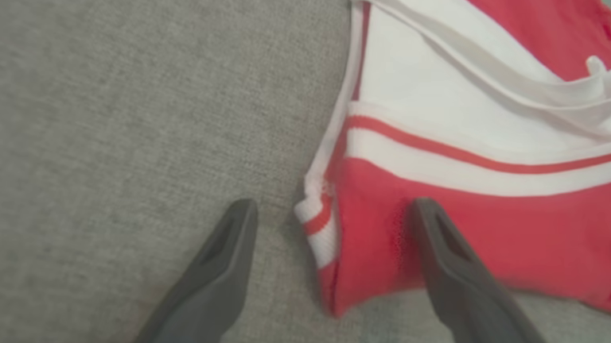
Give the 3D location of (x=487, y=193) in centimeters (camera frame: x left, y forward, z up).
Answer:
(-6.1, 12.5, -0.7)

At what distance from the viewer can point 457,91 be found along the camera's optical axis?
0.141 m

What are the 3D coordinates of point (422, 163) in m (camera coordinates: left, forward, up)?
(-0.037, 0.118, 0.002)

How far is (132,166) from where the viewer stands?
9.6cm

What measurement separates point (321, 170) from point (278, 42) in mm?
46

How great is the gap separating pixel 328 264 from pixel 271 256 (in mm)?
15

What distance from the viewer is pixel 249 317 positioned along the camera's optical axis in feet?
0.305

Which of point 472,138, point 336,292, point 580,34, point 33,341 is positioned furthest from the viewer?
point 580,34

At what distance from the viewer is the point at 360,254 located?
10.1 cm

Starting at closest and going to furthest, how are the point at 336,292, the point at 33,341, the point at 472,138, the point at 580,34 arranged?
the point at 33,341, the point at 336,292, the point at 472,138, the point at 580,34

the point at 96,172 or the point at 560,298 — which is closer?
the point at 96,172

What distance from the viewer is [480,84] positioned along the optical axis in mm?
144

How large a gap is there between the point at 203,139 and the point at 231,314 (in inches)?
1.79

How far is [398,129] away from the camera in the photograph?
11.9cm

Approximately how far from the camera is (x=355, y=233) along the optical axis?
0.102m

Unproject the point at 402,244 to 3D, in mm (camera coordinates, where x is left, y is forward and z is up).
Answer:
(-28, 107, -21)

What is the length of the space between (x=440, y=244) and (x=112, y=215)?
7.3cm

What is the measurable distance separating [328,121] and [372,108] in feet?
0.046

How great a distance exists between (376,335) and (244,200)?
5.1 cm

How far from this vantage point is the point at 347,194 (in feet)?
0.345

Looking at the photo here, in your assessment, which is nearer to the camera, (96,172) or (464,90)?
(96,172)

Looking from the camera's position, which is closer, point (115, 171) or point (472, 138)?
point (115, 171)

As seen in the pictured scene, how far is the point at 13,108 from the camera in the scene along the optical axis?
0.298 ft
